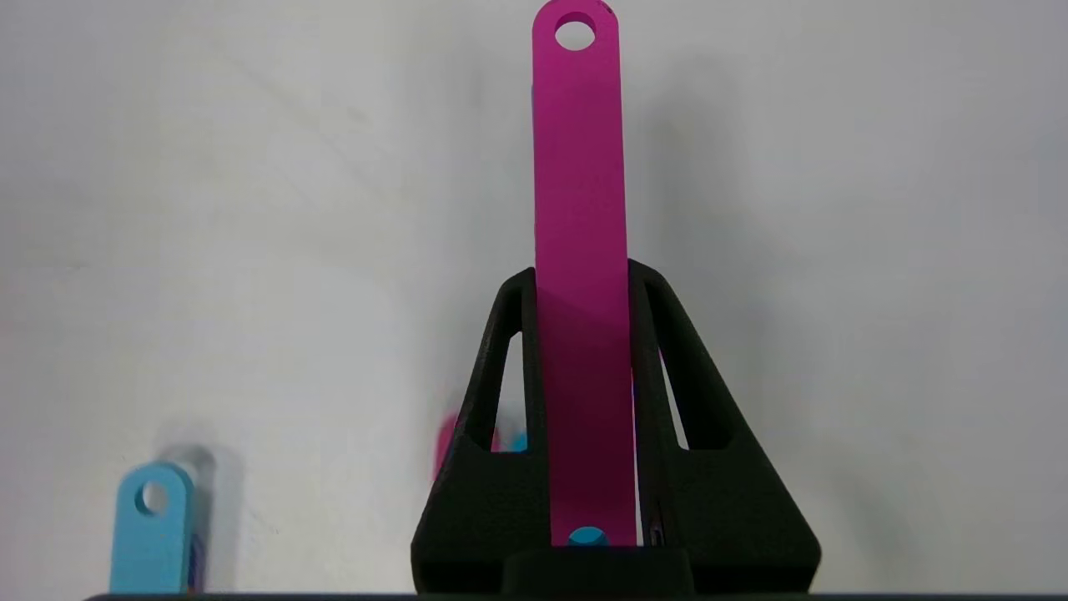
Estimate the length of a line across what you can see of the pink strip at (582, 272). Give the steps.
Actual span ~ 2.1 cm
Edges: (536, 275), (628, 271)
Apparent span = sqrt((628 - 536)**2 + (275 - 271)**2) = 92 px
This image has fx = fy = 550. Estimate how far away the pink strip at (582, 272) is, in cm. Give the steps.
Depth = focal length * actual span / apparent span = 550 * 2.1 / 92 = 12.6 cm
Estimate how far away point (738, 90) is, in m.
0.181
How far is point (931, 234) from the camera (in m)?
0.176
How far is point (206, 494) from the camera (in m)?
0.168
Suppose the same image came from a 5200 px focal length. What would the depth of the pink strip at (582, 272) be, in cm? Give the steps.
Depth = focal length * actual span / apparent span = 5200 * 2.1 / 92 = 118.7 cm
